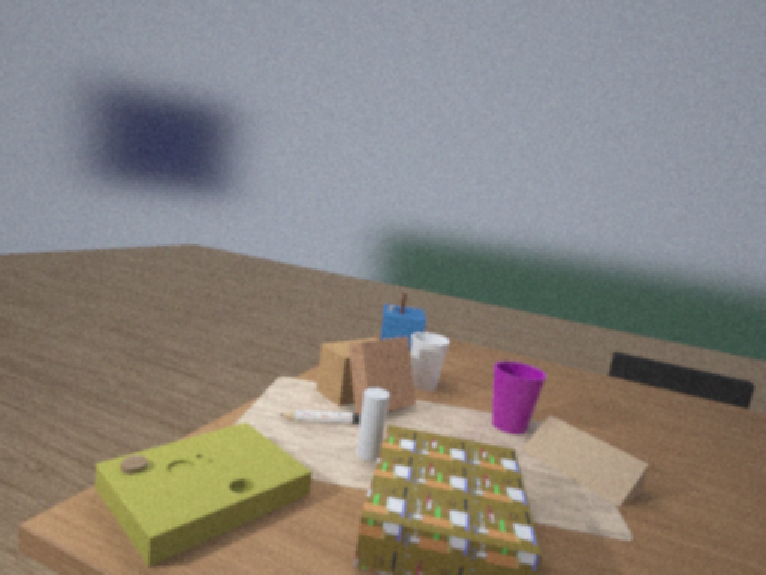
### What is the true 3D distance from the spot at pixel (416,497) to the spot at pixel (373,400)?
0.155 m

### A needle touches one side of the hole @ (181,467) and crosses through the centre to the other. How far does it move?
0.028 m

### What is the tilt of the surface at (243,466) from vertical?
90 degrees

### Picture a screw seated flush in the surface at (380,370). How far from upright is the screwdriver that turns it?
68 degrees

